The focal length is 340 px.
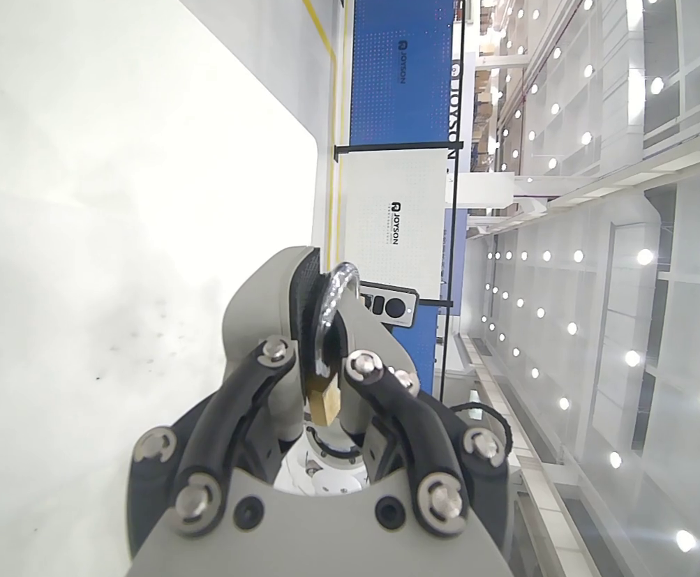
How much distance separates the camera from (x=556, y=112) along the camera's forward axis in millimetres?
6661

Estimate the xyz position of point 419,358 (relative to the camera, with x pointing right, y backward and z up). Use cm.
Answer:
(63.4, -310.3, -63.4)

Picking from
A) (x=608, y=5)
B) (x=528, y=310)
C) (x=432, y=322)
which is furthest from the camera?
(x=528, y=310)

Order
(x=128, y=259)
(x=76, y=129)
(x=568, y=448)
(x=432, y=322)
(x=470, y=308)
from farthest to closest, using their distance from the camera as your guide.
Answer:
(x=470, y=308)
(x=568, y=448)
(x=432, y=322)
(x=128, y=259)
(x=76, y=129)

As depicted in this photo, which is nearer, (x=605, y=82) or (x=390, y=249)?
(x=390, y=249)

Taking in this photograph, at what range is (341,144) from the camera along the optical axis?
304.9 cm

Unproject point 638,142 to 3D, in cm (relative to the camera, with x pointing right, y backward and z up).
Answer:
(464.8, -531.6, 233.6)

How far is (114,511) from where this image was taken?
0.271 meters

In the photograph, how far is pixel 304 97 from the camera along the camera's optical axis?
225.0 centimetres

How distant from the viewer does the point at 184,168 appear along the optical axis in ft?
1.005

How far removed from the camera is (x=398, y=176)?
296.2 cm

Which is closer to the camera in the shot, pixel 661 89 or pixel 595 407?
pixel 661 89

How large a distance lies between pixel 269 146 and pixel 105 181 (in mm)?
276

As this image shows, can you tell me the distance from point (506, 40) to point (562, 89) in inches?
68.43

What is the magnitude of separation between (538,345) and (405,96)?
663.6 centimetres

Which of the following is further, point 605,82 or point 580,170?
point 580,170

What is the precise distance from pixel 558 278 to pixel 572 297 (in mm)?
555

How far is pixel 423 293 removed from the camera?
303.9cm

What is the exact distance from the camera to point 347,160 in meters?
3.060

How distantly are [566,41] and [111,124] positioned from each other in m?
8.939

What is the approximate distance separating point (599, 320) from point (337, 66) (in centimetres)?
621.1

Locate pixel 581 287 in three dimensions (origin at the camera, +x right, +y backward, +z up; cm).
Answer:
(444.5, -656.6, 1.3)

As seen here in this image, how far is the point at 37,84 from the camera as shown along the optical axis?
17.2 centimetres
